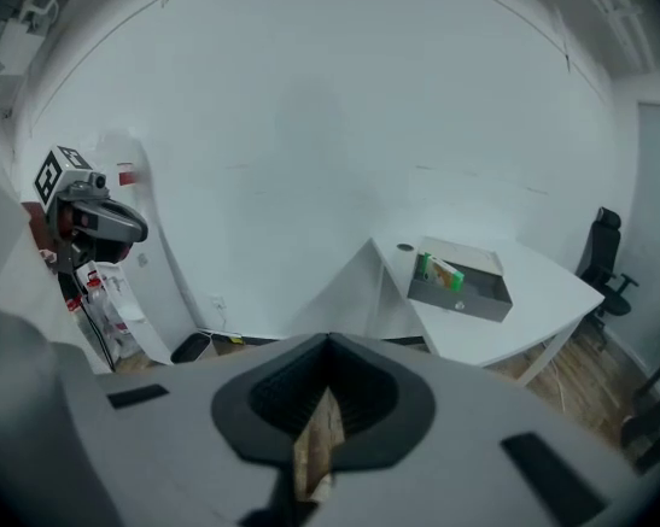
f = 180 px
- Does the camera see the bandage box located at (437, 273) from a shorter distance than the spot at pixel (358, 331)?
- Yes.
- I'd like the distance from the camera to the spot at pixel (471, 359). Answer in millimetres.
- 244 millimetres.
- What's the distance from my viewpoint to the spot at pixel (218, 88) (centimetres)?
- 44.2 centimetres.
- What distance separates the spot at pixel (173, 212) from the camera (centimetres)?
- 67.4 centimetres.
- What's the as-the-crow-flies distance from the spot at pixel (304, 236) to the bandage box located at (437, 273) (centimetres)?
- 51.4 centimetres.
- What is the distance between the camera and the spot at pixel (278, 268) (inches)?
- 31.9 inches.
